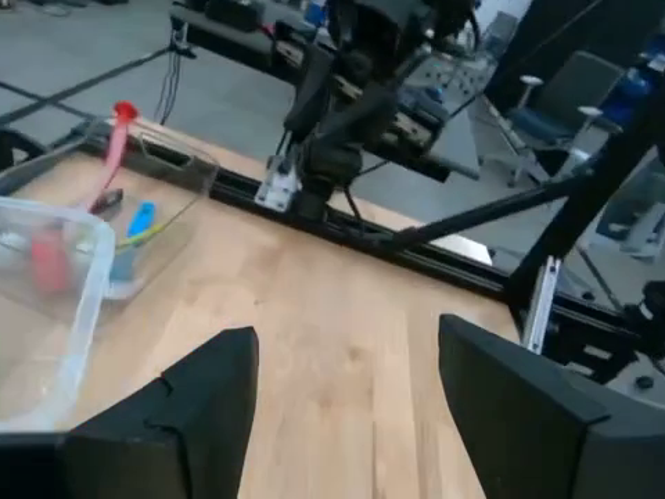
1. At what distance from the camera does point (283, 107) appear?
Point (283, 107) sits about 373.5 cm away.
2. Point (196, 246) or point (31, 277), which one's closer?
It looks like point (31, 277) is nearer.
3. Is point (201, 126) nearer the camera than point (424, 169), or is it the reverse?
That would be point (424, 169).
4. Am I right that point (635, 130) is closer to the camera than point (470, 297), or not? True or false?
true
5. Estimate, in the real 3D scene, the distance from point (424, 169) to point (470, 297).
Best guess: 42.5 cm.
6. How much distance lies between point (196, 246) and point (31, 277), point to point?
The distance is about 23.9 cm.
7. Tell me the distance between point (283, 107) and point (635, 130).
Straight line: 341.9 cm.
